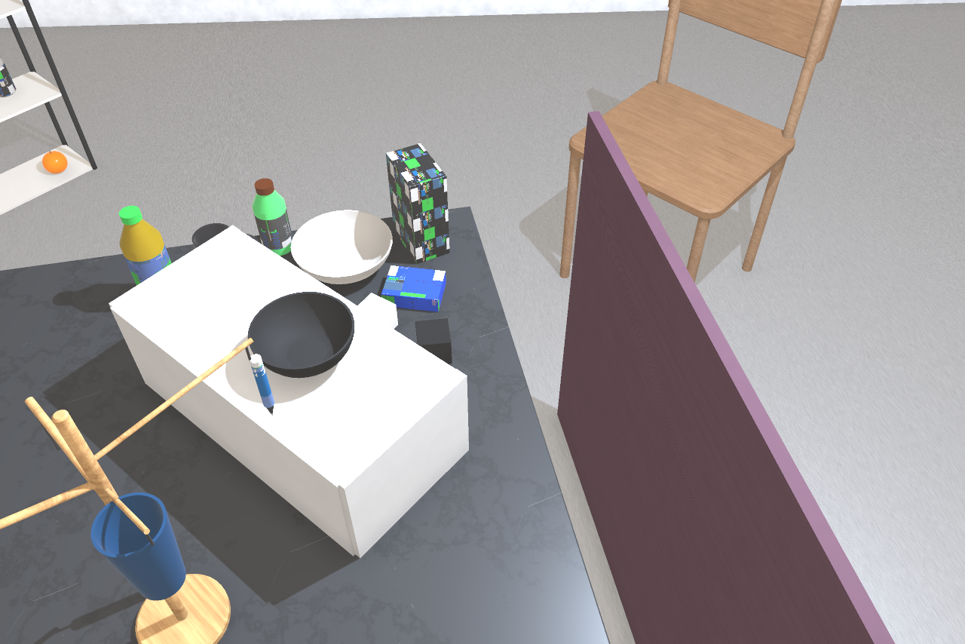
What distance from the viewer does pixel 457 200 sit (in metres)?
2.680

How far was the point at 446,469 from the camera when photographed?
3.753ft

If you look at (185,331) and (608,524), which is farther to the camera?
(608,524)

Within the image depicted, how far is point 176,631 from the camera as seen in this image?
982 mm

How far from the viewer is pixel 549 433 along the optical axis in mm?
2055

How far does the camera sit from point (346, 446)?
3.224ft

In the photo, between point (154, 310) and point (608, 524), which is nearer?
point (154, 310)

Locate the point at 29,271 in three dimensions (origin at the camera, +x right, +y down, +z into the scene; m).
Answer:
(-0.771, -0.085, 1.426)

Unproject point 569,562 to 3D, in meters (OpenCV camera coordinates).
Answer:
(0.110, 0.304, 1.055)

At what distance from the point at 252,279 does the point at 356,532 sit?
1.286 feet

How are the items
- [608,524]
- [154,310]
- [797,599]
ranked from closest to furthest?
1. [797,599]
2. [154,310]
3. [608,524]

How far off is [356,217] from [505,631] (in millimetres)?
758

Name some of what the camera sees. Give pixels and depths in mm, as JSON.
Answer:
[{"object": "marker", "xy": [262, 382], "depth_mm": 871}, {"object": "bowl", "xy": [341, 246], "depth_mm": 1460}]

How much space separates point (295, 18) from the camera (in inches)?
137.98

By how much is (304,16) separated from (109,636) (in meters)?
3.017

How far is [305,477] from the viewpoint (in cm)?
100.2

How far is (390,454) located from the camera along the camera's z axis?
39.00 inches

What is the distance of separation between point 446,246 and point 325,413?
50.5cm
